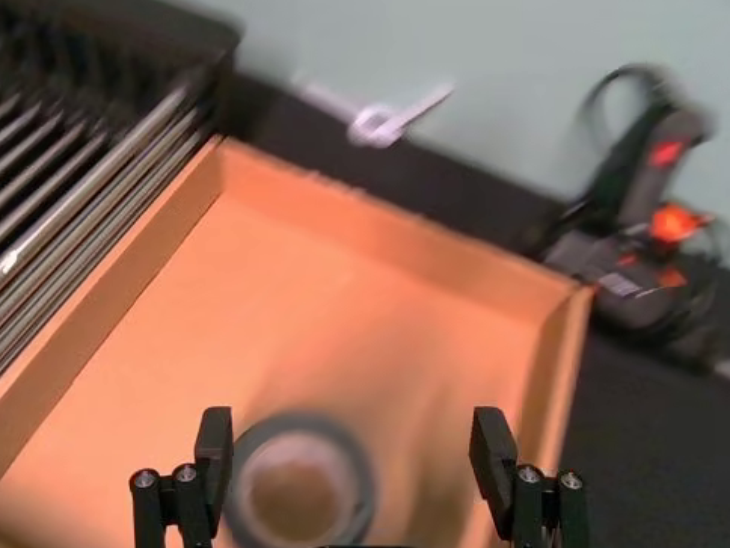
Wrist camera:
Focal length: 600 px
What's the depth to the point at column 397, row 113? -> About 37.4cm.
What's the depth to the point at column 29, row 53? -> About 33.5cm.
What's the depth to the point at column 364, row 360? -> About 28.9cm.
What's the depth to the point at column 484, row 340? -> About 30.5cm.
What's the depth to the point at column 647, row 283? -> About 29.6cm.
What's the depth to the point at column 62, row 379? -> About 25.0cm.
